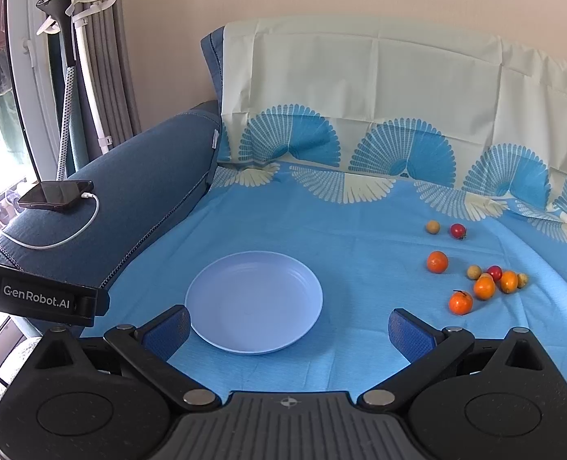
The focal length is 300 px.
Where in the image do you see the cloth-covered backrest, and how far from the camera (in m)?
(374,87), 0.641 m

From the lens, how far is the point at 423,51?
572 millimetres

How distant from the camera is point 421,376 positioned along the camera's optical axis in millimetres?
63

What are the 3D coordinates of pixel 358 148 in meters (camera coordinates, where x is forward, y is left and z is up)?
(0.708, -0.180, 0.199)

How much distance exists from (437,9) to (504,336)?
770 mm

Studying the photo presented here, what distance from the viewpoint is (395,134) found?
26.51 inches

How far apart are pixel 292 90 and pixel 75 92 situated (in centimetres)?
65.6

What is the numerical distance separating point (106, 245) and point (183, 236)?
161 millimetres

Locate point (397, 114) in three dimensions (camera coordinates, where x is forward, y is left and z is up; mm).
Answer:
(653, -270, 277)

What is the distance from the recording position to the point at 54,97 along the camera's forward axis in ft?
2.414

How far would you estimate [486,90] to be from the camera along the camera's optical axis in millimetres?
559

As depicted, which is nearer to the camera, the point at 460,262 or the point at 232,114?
the point at 460,262

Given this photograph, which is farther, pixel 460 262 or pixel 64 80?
pixel 64 80

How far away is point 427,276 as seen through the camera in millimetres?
467

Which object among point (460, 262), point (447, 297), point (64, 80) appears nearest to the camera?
point (447, 297)

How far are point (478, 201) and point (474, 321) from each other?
0.362 metres

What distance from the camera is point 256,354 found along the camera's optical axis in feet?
1.153

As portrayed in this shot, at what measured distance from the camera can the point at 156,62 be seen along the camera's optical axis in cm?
91.4

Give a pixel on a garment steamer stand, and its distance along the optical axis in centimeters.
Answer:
(67,66), 61.2 centimeters

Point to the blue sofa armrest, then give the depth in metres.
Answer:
(142, 192), 0.520 metres
